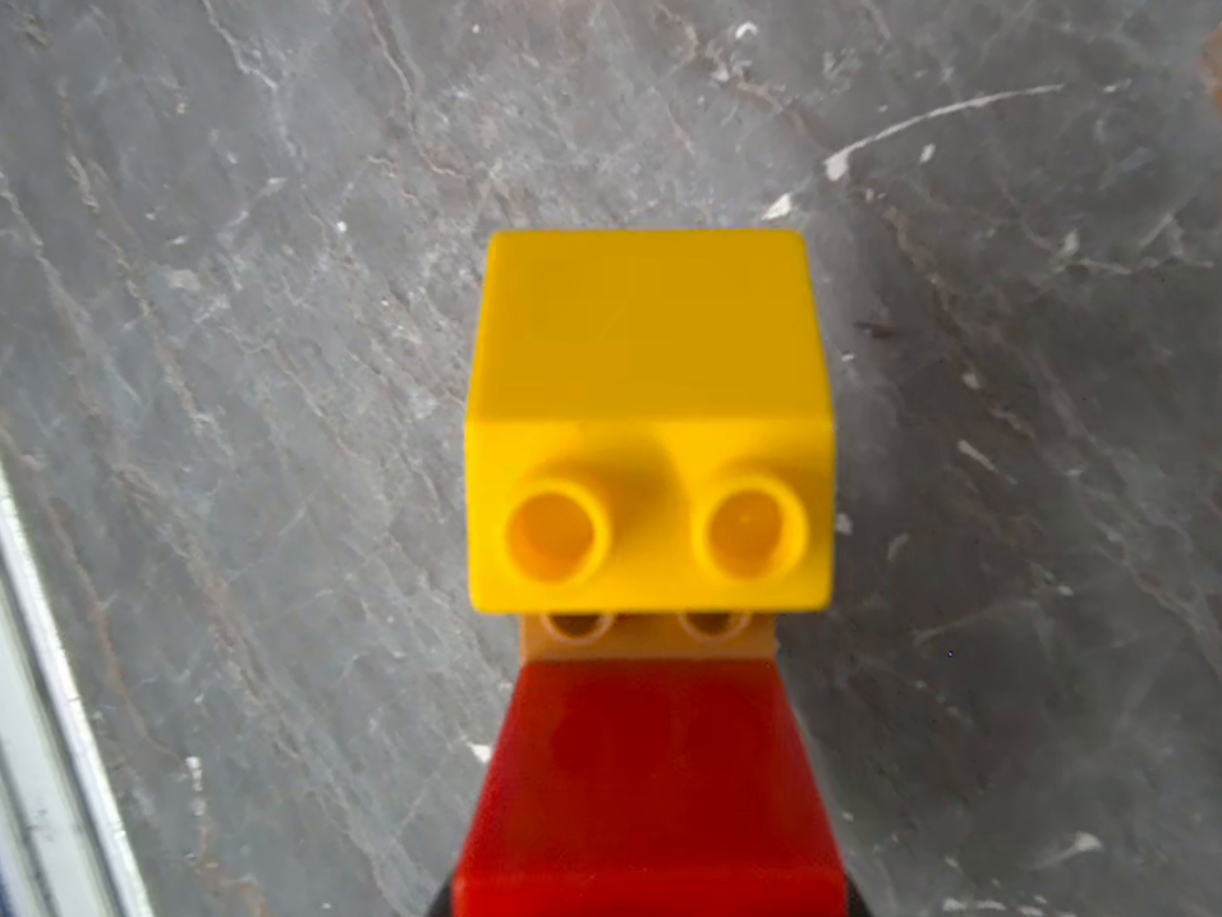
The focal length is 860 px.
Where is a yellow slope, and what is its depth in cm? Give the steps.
Location: (649, 388)
Opposite edges: (467, 423), (835, 423)
Size in pixels = 835 - 467 = 368 px
Real size ≈ 3.4 cm
Distance from the camera = focal length · real size / size in pixels = 860 · 3.4 / 368 = 7.9 cm
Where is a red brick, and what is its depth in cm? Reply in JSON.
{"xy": [649, 799], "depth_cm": 7.7}
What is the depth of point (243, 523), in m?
0.210
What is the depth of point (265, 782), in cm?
21.8
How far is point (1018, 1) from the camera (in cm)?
14.0
